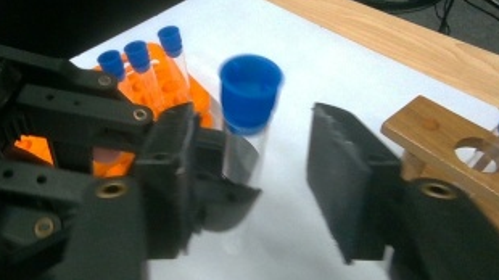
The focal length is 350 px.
gripper aperture needed for the blue cap at [250, 76] (cm)?
It measures about 1.4 cm.
Roughly how long would you say the blue cap at [250, 76] is (cm)?
2.2 cm end to end.
depth from camera for the blue-capped test tube at [137, 47]
Report lengths in cm.
It's about 24.7 cm away.
camera to the blue cap at [250, 76] distance pls
Report lengths in cm.
Its depth is about 9.2 cm.
